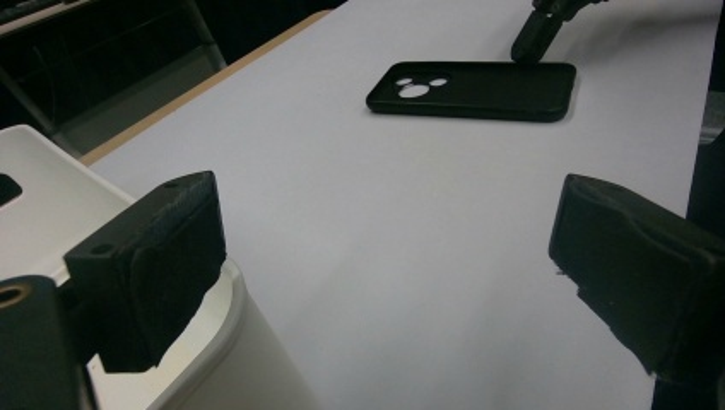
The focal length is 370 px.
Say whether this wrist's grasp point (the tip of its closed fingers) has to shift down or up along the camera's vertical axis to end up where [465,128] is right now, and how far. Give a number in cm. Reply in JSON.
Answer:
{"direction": "up", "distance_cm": 6.2}

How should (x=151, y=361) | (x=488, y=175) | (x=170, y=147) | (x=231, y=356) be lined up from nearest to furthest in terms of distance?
(x=151, y=361)
(x=231, y=356)
(x=488, y=175)
(x=170, y=147)

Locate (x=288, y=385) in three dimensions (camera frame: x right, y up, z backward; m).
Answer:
(-0.027, -0.064, -0.132)

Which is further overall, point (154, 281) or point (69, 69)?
point (69, 69)

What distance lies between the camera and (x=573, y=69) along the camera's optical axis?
0.313 m

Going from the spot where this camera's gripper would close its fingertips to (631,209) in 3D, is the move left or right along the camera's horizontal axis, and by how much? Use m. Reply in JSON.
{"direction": "right", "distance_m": 0.042}

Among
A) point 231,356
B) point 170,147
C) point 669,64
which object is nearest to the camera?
point 231,356

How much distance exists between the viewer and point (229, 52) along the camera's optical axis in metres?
2.250

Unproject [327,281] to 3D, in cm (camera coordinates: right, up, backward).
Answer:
(-2.0, -4.4, -21.4)

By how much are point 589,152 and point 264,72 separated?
40.6 cm

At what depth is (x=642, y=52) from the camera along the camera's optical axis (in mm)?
319

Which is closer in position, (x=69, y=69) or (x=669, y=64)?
(x=669, y=64)

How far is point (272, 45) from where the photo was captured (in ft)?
2.071

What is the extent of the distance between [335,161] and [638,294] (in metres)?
0.250

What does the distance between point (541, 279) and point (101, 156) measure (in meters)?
0.503

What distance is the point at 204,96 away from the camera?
1.594 feet

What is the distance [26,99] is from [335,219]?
161.8 cm

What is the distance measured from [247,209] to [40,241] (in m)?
0.156

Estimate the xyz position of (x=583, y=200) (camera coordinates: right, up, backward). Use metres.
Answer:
(0.049, 0.001, -0.081)

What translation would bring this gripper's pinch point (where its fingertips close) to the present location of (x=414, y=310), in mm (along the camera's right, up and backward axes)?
(17, -51, -76)

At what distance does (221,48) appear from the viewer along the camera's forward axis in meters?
2.205

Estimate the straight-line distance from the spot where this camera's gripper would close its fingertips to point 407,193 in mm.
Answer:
143

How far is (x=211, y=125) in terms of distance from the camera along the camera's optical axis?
1.349ft

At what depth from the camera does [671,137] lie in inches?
9.25

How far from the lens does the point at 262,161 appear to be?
328 mm

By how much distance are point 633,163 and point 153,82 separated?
1.879 meters

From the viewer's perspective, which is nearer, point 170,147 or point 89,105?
point 170,147
